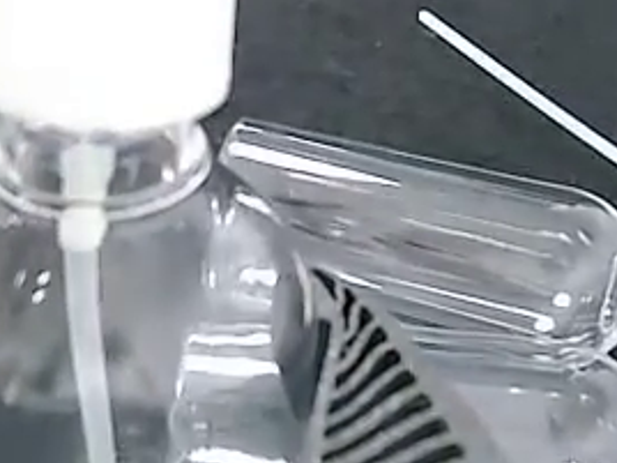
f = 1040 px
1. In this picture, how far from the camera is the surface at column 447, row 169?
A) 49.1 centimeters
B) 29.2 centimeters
B
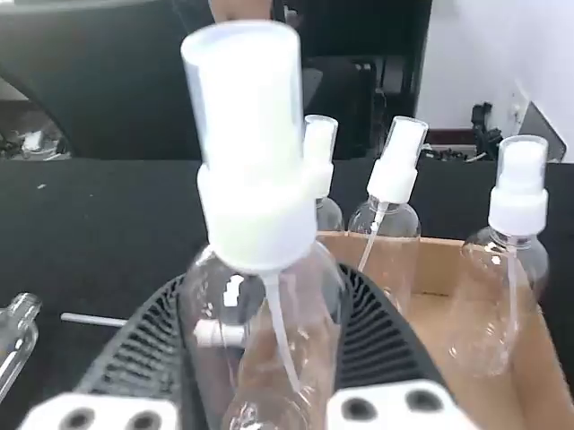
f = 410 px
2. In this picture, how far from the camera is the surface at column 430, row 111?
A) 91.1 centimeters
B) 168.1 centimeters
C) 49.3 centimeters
B
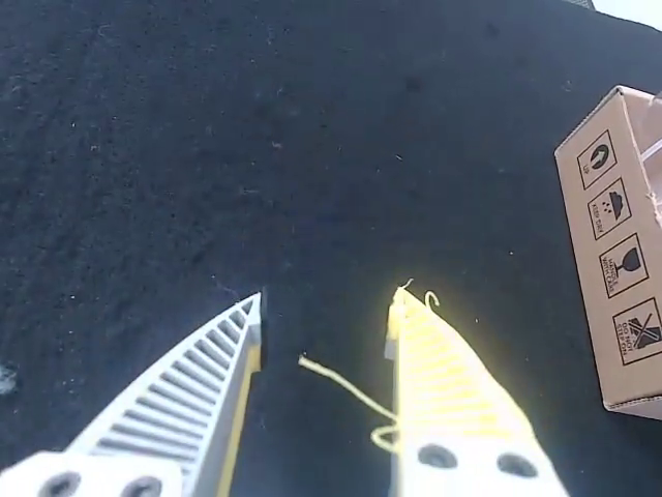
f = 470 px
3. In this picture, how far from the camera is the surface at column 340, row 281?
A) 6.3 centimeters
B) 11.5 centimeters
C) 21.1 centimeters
C
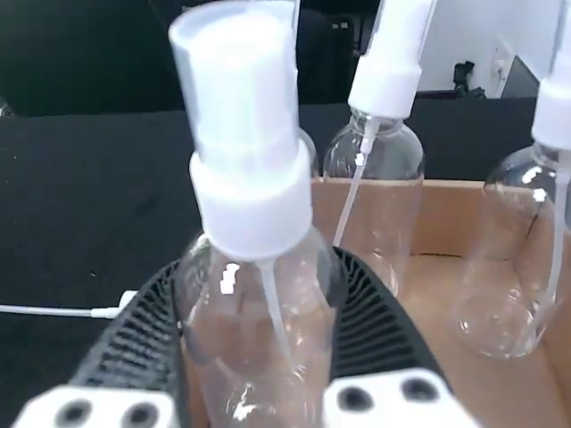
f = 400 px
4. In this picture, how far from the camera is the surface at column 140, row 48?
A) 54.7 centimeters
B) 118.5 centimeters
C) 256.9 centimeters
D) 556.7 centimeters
A
